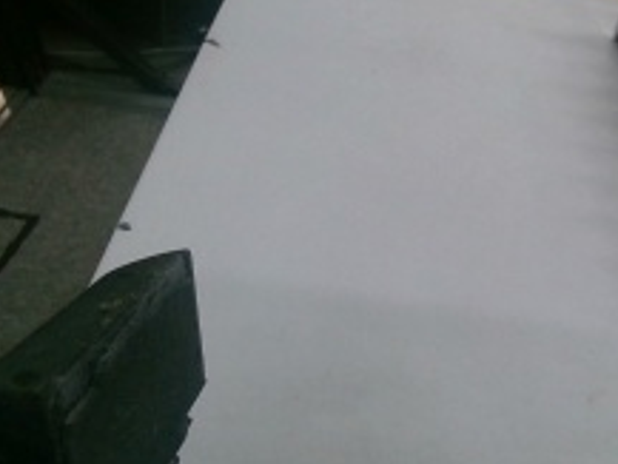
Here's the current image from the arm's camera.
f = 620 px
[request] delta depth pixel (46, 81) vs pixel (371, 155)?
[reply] 127.6 cm farther.
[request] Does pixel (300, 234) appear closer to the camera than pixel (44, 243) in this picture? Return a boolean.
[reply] true
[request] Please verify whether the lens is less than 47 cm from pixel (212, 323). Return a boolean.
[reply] true
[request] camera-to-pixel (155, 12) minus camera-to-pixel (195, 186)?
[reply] By about 120.8 cm.
